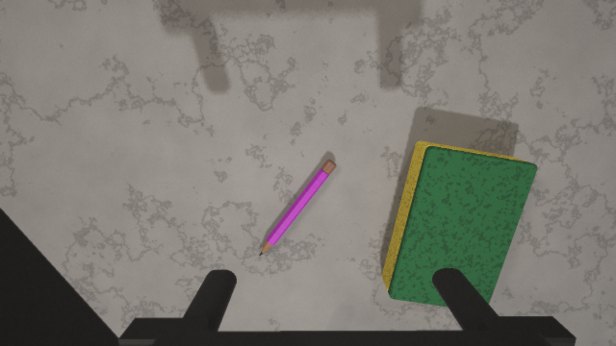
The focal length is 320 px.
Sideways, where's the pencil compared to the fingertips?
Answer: left by 1.8 cm
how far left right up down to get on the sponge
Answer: right by 8.3 cm, then up by 0.2 cm
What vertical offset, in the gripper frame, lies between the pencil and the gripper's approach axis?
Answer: up by 0.5 cm
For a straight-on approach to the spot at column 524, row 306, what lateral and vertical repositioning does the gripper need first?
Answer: right by 16.0 cm, then down by 8.3 cm
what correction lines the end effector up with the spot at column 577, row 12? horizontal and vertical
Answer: right by 15.7 cm, then up by 13.1 cm
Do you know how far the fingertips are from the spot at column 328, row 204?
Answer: 9.2 cm
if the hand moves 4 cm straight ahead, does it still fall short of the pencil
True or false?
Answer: true
